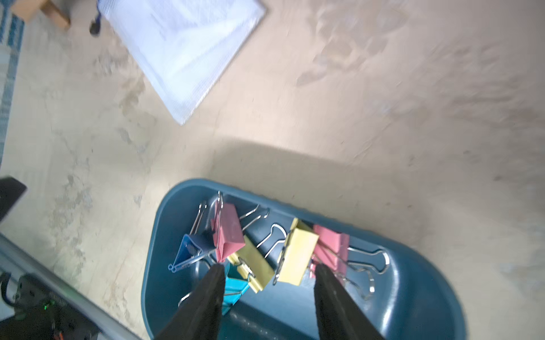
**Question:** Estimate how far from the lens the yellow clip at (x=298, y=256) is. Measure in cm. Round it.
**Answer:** 18

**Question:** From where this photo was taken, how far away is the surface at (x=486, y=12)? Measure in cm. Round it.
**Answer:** 17

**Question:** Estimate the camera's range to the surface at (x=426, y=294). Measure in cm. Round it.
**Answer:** 15

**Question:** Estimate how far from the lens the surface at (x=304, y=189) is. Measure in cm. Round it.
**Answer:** 21

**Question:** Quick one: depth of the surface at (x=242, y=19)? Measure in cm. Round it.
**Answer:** 23

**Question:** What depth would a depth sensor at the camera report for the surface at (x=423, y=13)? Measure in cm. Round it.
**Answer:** 18

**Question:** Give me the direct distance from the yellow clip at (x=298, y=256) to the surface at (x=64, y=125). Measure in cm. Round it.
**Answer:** 45

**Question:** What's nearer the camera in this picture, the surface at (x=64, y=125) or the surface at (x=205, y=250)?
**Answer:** surface at (x=205, y=250)

